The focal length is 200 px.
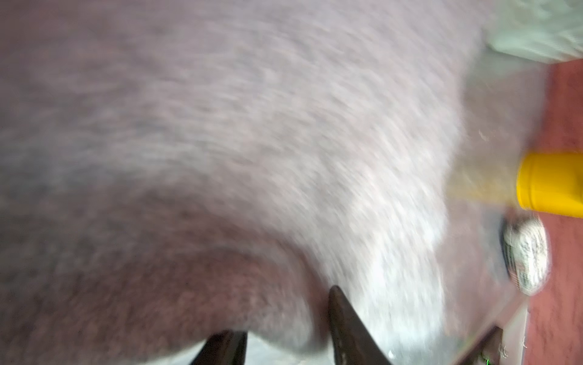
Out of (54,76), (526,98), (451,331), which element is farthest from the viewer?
(526,98)

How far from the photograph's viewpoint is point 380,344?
0.17m

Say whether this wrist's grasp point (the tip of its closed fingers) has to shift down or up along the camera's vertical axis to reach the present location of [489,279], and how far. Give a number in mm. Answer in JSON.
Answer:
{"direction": "down", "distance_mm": 91}

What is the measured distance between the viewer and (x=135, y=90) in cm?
7.6

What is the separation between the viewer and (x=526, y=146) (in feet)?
1.14

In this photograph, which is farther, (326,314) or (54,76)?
(326,314)

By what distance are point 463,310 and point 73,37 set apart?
42.2cm

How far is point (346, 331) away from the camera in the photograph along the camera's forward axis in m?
0.07

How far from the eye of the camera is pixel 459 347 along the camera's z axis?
277 millimetres

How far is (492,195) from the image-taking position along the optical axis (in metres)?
0.29

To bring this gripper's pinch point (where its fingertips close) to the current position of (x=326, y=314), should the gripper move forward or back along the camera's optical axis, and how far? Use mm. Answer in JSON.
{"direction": "forward", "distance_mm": 35}

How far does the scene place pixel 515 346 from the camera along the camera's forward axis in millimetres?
419

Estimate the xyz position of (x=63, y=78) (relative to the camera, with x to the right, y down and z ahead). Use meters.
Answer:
(-0.076, -0.032, 0.068)

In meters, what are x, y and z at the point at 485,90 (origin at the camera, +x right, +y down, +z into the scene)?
(0.232, -0.100, 0.240)

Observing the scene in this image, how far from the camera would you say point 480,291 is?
0.30 meters

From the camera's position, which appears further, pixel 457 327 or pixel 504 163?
pixel 504 163

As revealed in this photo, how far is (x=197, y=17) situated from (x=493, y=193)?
39.6cm

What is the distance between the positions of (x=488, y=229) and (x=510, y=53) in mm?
215

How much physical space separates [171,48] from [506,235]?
1.540ft

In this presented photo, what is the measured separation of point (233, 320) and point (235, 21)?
0.11m

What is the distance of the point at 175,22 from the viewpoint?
7.8cm

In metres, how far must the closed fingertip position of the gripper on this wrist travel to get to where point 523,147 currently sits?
0.47

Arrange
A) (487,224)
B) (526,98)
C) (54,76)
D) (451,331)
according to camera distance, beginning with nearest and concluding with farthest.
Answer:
(54,76), (451,331), (487,224), (526,98)

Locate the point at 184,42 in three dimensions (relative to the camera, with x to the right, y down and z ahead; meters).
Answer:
(-0.041, -0.050, 0.079)

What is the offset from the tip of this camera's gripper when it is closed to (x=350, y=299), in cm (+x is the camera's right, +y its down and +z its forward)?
(4.2, 2.6, 4.5)

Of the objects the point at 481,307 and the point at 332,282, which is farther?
the point at 481,307
